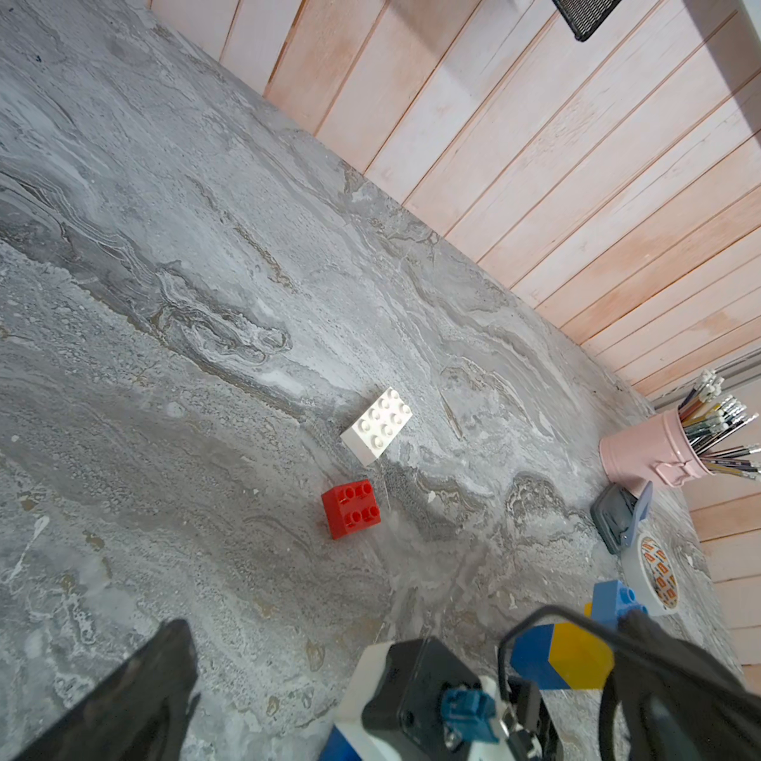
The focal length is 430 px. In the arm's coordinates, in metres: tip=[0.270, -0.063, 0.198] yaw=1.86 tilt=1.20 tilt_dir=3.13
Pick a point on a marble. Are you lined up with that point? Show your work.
Marble: at (118, 292)
Spot straight below the gripper: (180, 681)
Gap right in the picture ≈ -0.098 m
Gap up in the picture ≈ 0.197 m
Picture right, in the arm's axes = (cos(yaw), sin(yaw)) = (cos(1.86), sin(1.86)) = (-0.285, 0.958)
Picture up, in the arm's axes = (-sin(yaw), cos(yaw)) = (-0.958, -0.285)
Move = gap right × picture right + gap up × picture up = -0.098 × (-0.285, 0.958) + 0.197 × (-0.958, -0.285) = (-0.161, -0.150) m
Goal = tip + move = (0.270, -0.063) + (-0.161, -0.150) = (0.109, -0.213) m
Length of the move = √((-0.161)² + (-0.150)²) = 0.220 m
Lined up (within 0.02 m)? 0.220 ≥ 0.02, so no
